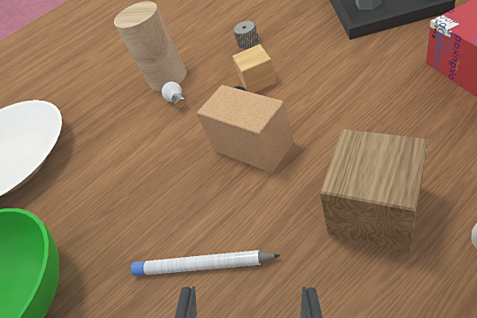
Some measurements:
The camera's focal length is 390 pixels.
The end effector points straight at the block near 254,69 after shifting 5 mm right and 21 mm up.
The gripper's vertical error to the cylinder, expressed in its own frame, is 42 mm up.
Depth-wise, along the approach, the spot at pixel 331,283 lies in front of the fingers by 112 mm.
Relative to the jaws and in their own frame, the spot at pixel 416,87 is 151 mm right, 12 mm up and 255 mm forward.
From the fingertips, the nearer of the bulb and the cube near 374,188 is the cube.
